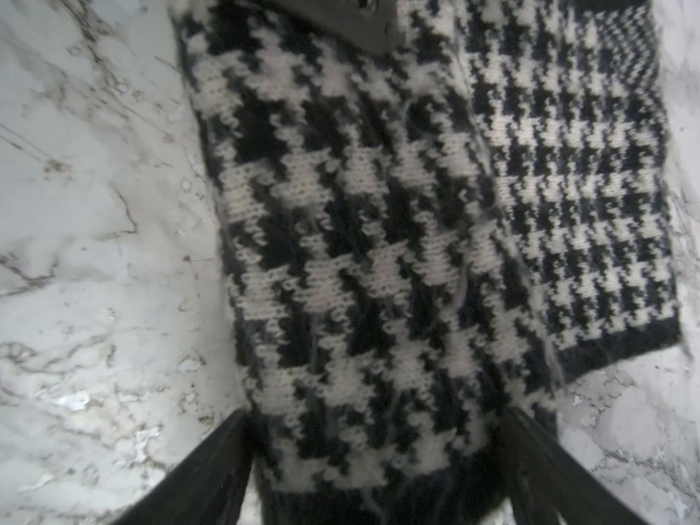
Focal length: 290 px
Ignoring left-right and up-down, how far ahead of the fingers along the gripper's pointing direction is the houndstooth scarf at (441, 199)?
32 mm
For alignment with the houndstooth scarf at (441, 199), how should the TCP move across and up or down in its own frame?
right by 23 mm and up by 62 mm
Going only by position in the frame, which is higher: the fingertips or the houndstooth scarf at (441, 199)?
the houndstooth scarf at (441, 199)
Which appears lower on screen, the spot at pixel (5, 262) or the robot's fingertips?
the robot's fingertips
